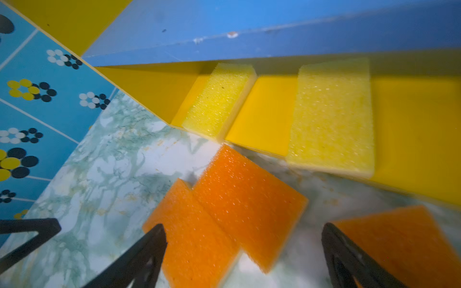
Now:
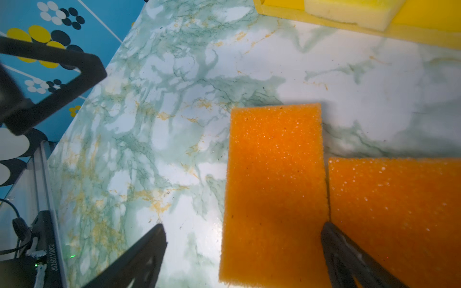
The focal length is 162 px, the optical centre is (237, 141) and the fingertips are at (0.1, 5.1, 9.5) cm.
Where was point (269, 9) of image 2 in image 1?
[175, 126]
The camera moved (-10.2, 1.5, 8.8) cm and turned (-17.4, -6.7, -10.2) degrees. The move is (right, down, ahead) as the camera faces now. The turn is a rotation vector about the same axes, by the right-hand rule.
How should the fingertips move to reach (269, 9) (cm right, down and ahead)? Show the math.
Same point in image 1: (175, 126)
Lens distortion: small
Without the rotation = (175, 126) rotated by (17.4, 6.7, 10.2) degrees = (200, 65)
Shift in x = 200 - 269 = -69 px
Pixels from centre = 200 - 237 = -37 px
Depth = (focal length * move right - pixels from centre * move ahead) / shift = (162 * (-10.2) - (-37) * 8.8) / (-69) = (-1652.4 - (-325.6)) / (-69) = -1326.8 / (-69) = 19.2 cm
Right of the camera ~ 3.8 cm
Down from the camera ~ -14.6 cm
From the fingertips = (right, down, depth) - fingertips = (3.8, -14.6, 19.2) - (0.1, 5.1, 9.5) = (3.7, -19.7, 9.7) cm
Between the fingers? no
